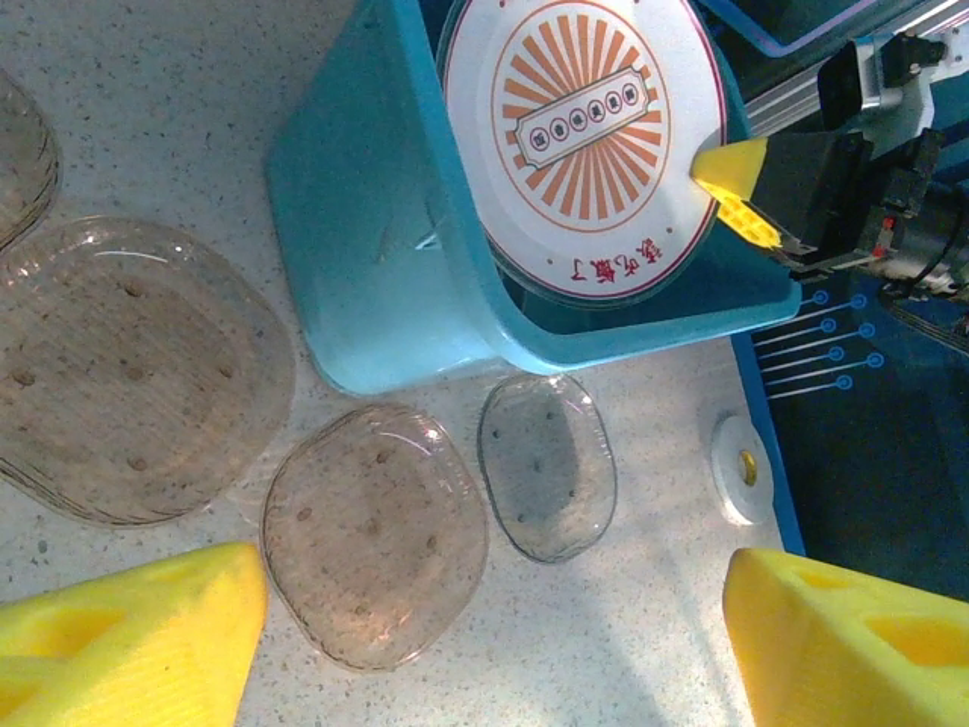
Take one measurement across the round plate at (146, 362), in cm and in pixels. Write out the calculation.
True span ≈ 15.2 cm
Edges: (146, 223), (146, 523)
Apparent span = 523 − 223 = 300 px
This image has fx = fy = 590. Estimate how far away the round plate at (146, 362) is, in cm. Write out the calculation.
Distance from the camera = focal length × true span ÷ apparent span = 590 × 15.2 ÷ 300 = 29.9 cm
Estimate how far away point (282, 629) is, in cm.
31.5
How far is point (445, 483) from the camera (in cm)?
40.6
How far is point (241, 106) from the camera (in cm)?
37.7
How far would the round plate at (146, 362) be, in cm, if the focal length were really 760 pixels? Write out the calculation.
Distance from the camera = focal length × true span ÷ apparent span = 760 × 15.2 ÷ 300 = 38.5 cm
